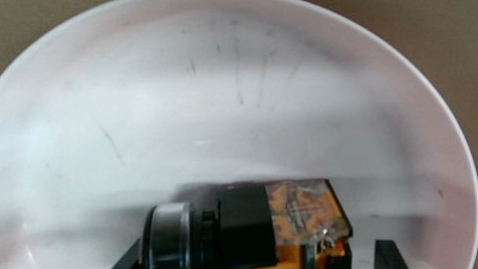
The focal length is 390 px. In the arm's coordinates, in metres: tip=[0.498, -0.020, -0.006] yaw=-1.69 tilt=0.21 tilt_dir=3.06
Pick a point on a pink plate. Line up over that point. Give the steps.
Pink plate: pixel (224, 89)
Where the gripper would land: (270, 250)
Gap right in the picture ≈ -0.014 m
Gap up in the picture ≈ 0.073 m
Picture right, in the arm's axes = (cos(yaw), sin(yaw)) = (cos(-1.69), sin(-1.69)) = (-0.119, -0.993)
Picture up, in the arm's axes = (-sin(yaw), cos(yaw)) = (0.993, -0.119)
Move = gap right · picture right + gap up · picture up = -0.014 · (-0.119, -0.993) + 0.073 · (0.993, -0.119) = (0.074, 0.005) m
Target = tip + move = (0.498, -0.020) + (0.074, 0.005) = (0.572, -0.015) m
Length of the move = √(0.074² + 0.005²) = 0.074 m
Lined up already (within 0.02 m)? 0.074 ≥ 0.02, so no
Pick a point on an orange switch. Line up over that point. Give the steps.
Orange switch: pixel (244, 253)
Where the gripper would land: (270, 250)
Gap right in the picture ≈ -0.006 m
Gap up in the picture ≈ 0.027 m
Picture right, in the arm's axes = (cos(yaw), sin(yaw)) = (cos(-1.69), sin(-1.69)) = (-0.119, -0.993)
Picture up, in the arm's axes = (-sin(yaw), cos(yaw)) = (0.993, -0.119)
Move = gap right · picture right + gap up · picture up = -0.006 · (-0.119, -0.993) + 0.027 · (0.993, -0.119) = (0.028, 0.003) m
Target = tip + move = (0.498, -0.020) + (0.028, 0.003) = (0.526, -0.017) m
Length of the move = √(0.028² + 0.003²) = 0.028 m
Lined up already (within 0.02 m)? 0.028 ≥ 0.02, so no
